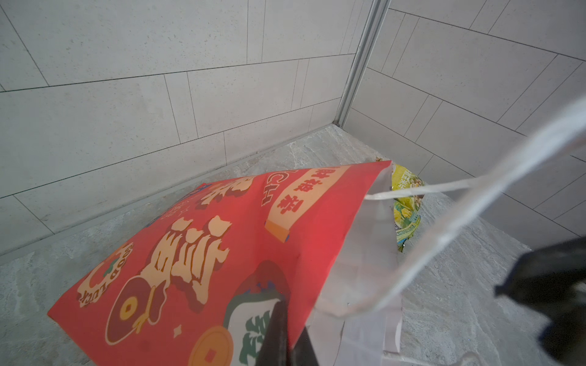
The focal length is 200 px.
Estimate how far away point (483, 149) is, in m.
0.548
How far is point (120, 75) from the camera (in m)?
0.301
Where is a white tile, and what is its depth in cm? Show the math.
Location: (72, 128)
Edge pixels: (69, 85), (89, 169)
Apparent size = sqrt((89 - 69)^2 + (169 - 85)^2) = 86 px
Physical size: about 12.2 cm
Distance = focal length * physical size / apparent size = 200 * 12.2 / 86 = 28.4 cm
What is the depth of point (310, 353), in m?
0.066
